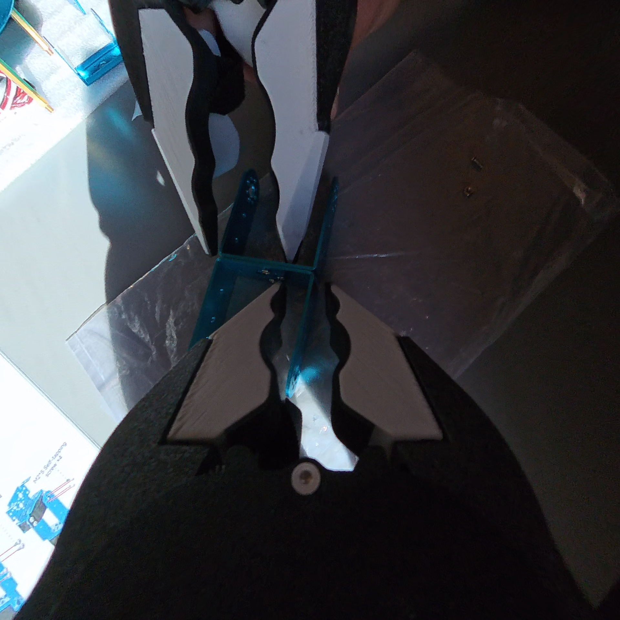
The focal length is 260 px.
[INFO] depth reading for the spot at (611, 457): 0.123 m
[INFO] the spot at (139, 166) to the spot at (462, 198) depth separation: 0.036 m
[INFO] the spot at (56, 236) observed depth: 0.191 m
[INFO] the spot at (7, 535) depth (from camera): 0.143 m
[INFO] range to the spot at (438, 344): 0.144 m
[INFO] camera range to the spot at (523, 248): 0.151 m
